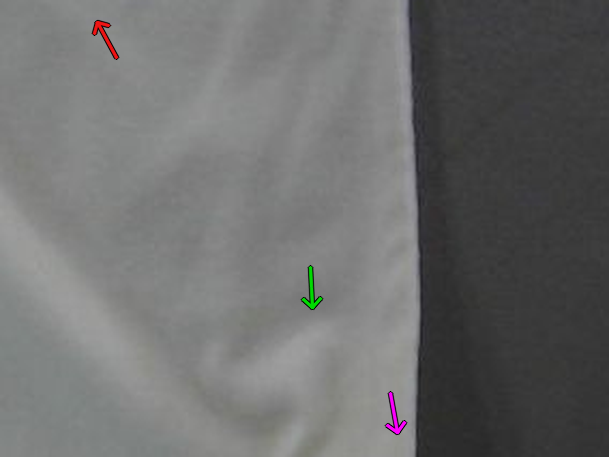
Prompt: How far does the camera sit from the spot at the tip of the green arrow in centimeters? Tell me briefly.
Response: 15 cm.

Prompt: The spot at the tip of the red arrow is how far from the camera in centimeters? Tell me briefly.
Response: Approximately 15 cm.

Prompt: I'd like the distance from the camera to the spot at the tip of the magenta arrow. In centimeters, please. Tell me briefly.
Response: 16 cm or so.

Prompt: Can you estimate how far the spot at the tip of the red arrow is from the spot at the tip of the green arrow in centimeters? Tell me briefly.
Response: Roughly 6 cm.

